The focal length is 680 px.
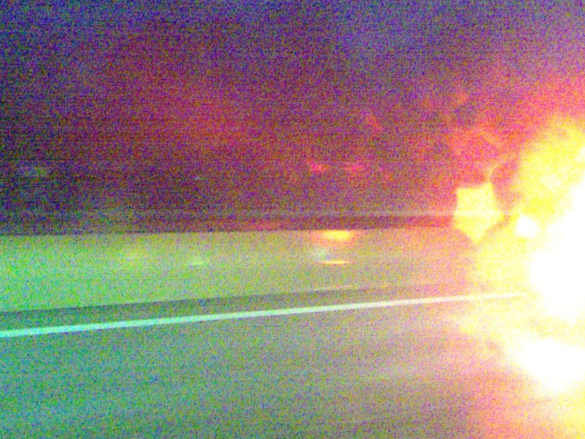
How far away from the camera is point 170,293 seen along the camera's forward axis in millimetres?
8694

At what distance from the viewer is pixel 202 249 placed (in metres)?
8.94

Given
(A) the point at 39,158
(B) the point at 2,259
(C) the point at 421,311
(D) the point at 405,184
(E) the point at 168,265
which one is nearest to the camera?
(C) the point at 421,311

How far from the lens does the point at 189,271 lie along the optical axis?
888cm

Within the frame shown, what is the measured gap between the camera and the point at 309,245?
30.9 feet

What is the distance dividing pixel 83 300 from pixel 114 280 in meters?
0.38

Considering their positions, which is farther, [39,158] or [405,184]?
[39,158]

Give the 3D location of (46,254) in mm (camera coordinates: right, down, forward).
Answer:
(-2712, 369, 8443)

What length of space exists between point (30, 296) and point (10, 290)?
7.8 inches

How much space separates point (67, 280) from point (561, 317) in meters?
5.60

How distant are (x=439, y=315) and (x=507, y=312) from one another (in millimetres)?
674

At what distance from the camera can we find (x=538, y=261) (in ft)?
17.5

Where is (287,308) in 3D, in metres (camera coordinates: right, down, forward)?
(-0.02, 1.01, 8.25)

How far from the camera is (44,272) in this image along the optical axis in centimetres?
840

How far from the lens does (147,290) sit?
8.66 metres

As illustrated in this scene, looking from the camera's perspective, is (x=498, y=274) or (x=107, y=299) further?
(x=107, y=299)

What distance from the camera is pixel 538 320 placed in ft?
17.9

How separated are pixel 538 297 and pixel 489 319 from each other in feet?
1.54

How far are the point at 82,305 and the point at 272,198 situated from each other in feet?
77.3

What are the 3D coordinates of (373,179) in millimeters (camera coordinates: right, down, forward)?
(731, -337, 6082)

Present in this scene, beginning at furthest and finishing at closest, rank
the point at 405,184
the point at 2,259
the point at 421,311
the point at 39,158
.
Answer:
1. the point at 39,158
2. the point at 2,259
3. the point at 405,184
4. the point at 421,311

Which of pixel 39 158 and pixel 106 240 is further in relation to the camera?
pixel 39 158

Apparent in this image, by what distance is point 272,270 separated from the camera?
919 cm
